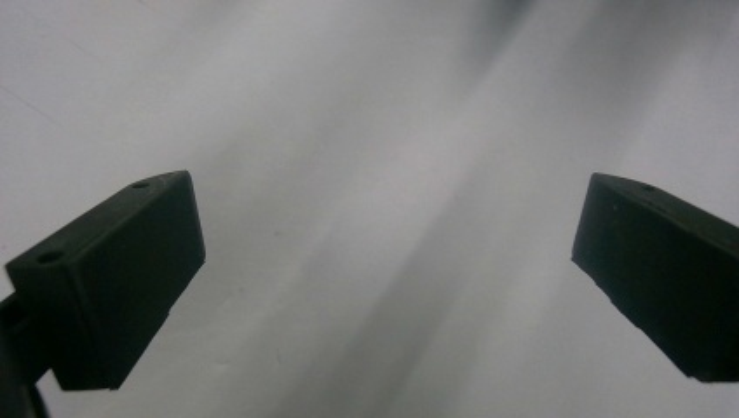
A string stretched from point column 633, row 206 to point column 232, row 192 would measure twelve centimetres.
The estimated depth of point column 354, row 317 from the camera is thirteen centimetres.
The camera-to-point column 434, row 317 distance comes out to fourteen centimetres.
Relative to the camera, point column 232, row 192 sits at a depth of fourteen centimetres.
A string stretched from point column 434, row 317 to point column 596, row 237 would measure seven centimetres.
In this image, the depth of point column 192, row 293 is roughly thirteen centimetres.
